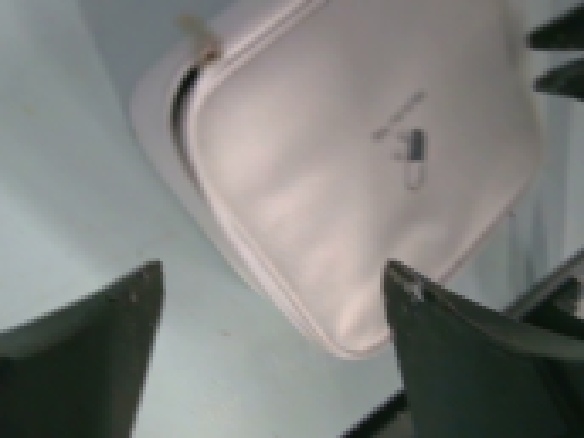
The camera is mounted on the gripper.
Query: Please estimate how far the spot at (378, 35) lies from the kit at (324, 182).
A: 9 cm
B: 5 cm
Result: A
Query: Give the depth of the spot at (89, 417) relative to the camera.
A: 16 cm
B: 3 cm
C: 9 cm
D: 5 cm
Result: C
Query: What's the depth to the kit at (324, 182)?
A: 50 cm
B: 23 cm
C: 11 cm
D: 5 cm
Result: B
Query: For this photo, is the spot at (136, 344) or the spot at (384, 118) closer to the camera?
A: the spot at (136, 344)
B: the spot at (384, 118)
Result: A
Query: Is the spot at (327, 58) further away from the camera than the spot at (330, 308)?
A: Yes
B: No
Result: B
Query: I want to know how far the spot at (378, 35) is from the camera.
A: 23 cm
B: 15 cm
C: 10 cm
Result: A
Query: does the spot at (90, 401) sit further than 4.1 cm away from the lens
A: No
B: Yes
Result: B
